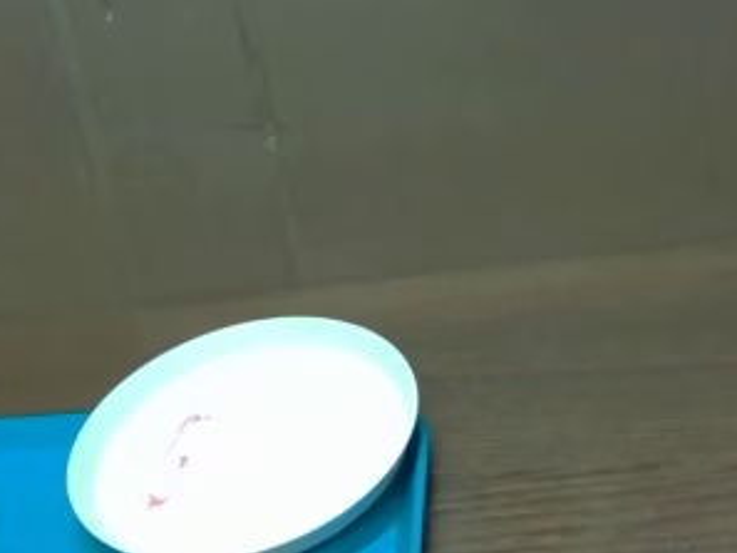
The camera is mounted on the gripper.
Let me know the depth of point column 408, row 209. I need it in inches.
24.0 in

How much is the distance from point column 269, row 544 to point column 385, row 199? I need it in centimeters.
32.3 cm

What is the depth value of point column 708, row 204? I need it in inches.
22.7 in

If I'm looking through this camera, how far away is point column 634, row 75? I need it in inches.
21.6 in

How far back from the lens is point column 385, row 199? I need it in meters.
0.609 m

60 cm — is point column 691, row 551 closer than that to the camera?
Yes

